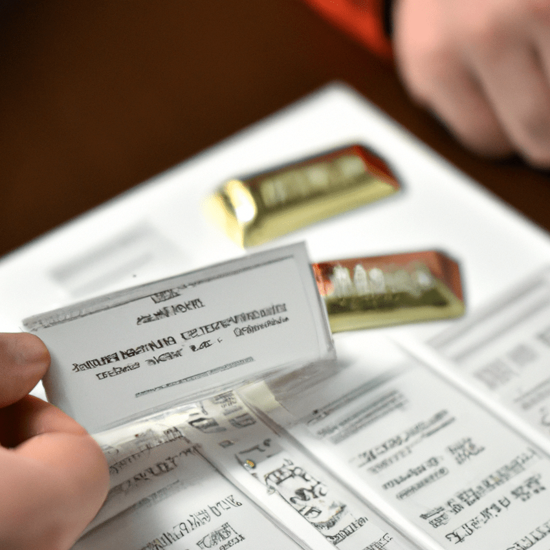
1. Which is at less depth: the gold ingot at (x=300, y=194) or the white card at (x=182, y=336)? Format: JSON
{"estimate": "white card"}
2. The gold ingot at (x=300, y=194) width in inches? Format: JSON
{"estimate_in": 0.8}
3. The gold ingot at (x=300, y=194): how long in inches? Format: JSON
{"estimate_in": 2.5}
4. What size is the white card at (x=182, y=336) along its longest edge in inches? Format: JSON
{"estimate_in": 3.1}
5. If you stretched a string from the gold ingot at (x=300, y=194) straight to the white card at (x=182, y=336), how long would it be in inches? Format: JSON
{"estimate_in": 3.6}
